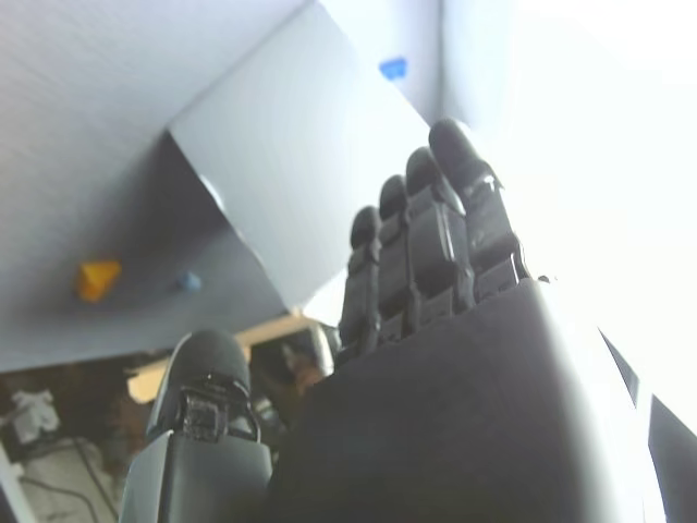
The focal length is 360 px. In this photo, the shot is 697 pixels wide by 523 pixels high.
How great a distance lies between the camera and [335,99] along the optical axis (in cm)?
23.3

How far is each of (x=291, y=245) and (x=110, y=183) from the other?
0.160 m

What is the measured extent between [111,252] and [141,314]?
161mm

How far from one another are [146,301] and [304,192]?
331 millimetres

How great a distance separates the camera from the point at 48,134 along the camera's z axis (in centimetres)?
21.0

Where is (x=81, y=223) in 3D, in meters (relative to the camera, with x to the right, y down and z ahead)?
(-0.232, -0.043, 0.282)

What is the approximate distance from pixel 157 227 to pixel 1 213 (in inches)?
4.70

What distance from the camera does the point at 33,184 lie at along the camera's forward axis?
230 millimetres

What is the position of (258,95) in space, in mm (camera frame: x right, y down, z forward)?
(-78, -125, 245)

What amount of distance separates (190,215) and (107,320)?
0.189 m

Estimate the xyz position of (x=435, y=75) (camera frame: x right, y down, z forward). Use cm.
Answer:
(7.3, -23.9, 42.3)

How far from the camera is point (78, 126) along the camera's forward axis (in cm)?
21.8

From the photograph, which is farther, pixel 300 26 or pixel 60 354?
pixel 60 354

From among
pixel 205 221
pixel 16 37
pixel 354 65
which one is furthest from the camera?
pixel 205 221

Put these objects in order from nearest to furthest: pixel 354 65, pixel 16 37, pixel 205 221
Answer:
pixel 16 37 < pixel 354 65 < pixel 205 221

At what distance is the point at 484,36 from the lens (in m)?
0.316

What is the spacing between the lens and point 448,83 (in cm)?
43.2

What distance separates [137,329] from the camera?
49.3 centimetres

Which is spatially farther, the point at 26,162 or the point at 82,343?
the point at 82,343

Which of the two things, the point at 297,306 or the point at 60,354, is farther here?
the point at 60,354

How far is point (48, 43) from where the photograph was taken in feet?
0.567

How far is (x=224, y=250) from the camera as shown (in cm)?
46.0

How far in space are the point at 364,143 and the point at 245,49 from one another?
110 mm
